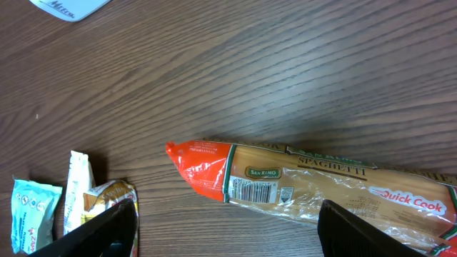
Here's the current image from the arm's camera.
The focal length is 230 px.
<question>If one person said the teal packet at column 36, row 196 is left of the spaghetti packet at column 273, row 178 and another said the spaghetti packet at column 273, row 178 is left of the teal packet at column 36, row 196, which claim would be wrong, the second claim or the first claim?
[1] the second claim [2] the first claim</question>
<answer>1</answer>
<question>If you walked around to the far side and faced the camera, would the teal packet at column 36, row 196 be on your left or right relative to the spaghetti packet at column 273, row 178?
[1] right [2] left</question>
<answer>1</answer>
<question>Would the teal packet at column 36, row 196 need a longer hook than the barcode at column 255, row 192 to pull it in to the camera?
[1] yes [2] no</question>
<answer>1</answer>
